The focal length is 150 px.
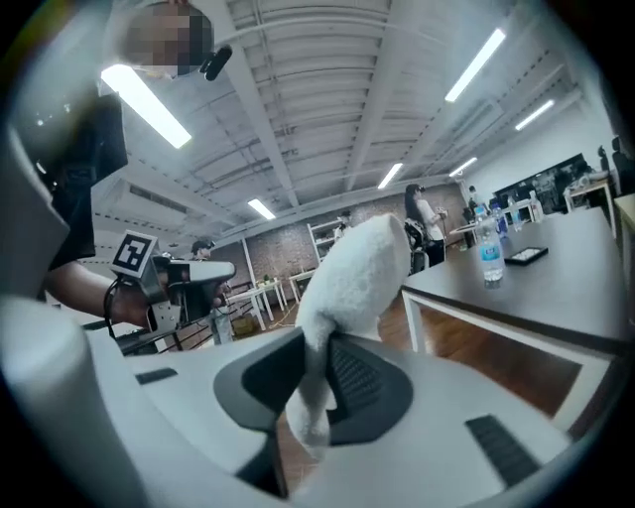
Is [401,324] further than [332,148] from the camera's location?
No

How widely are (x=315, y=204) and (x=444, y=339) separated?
14.121 feet

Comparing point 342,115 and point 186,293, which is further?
point 342,115

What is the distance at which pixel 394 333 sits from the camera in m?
1.452

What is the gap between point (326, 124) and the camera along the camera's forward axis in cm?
199.5

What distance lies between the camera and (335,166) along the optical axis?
331.5cm

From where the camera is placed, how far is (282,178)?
8.703ft

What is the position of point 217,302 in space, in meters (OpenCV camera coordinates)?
(-0.181, 0.090, 0.235)

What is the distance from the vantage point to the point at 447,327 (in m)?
1.089

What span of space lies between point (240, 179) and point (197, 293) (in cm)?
324.9

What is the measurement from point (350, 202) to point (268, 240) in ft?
9.593

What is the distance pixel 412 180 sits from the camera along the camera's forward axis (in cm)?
435.5

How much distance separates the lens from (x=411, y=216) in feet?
5.526

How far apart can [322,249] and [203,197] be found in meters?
3.496

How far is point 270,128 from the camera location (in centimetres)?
150.8

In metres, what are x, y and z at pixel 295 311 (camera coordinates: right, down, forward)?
(-0.534, 1.404, 3.437)

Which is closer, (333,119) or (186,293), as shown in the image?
(186,293)

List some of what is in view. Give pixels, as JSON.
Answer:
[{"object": "white cloth", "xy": [356, 274]}]
